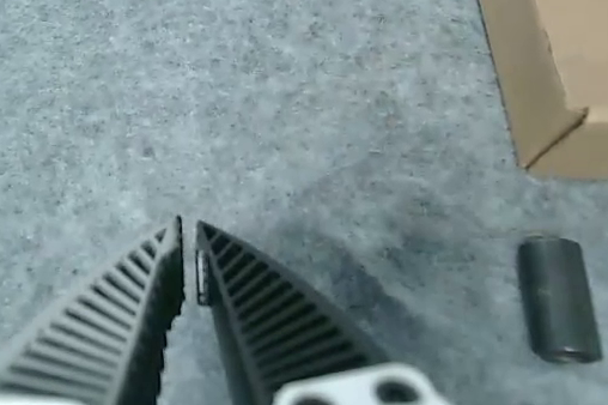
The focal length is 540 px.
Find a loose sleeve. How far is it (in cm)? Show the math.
Position in the image: (558, 298)
Edge pixels: (544, 236), (568, 362)
Size in pixels = √((568 − 544)² + (362 − 236)²) = 128 px
Real size ≈ 3.8 cm
Depth = focal length × real size / size in pixels = 540 × 3.8 / 128 = 16.0 cm
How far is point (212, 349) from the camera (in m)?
0.168
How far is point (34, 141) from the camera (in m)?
0.209
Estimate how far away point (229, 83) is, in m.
0.221
